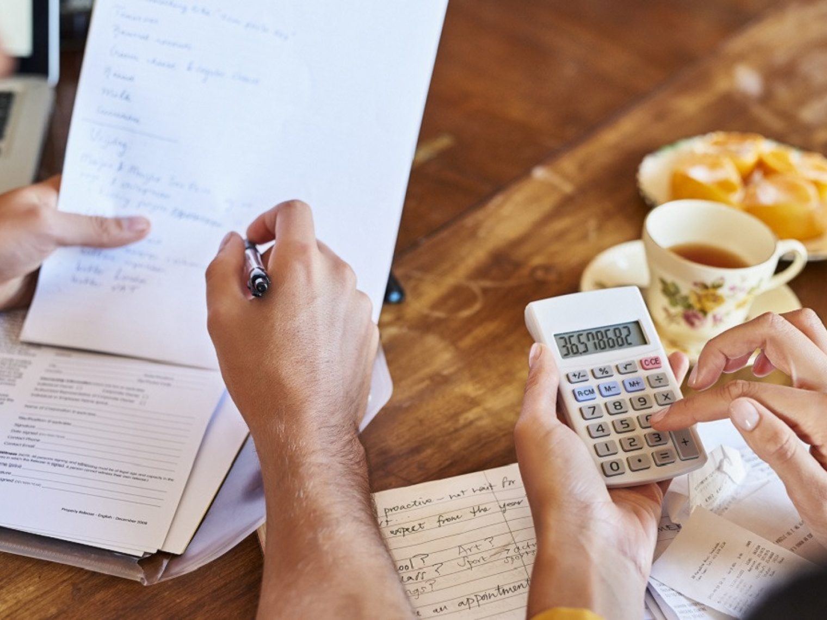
If you measured the longest edge of the saucer located at (637, 275) and of the white pocket calculator located at (615, 384), which would be greater? Use a full sentence.
Answer: Between the saucer located at (637, 275) and the white pocket calculator located at (615, 384), the physically larger object is the saucer.
Can you estimate how wide the white pocket calculator located at (615, 384) actually is in centimetres? Use a full sentence.
Answer: The white pocket calculator located at (615, 384) has a width of 6.3 cm.
how wide would u say the floral teacup located at (708, 286) is
(in centimetres) Use a full sentence.
Answer: The span of the floral teacup located at (708, 286) from edge to edge is 8.6 cm.
Width of the black ballpoint pen located at (254, 270) please. (in centimetres) Use a full sentence.
Answer: The width of the black ballpoint pen located at (254, 270) is 1.0 cm.
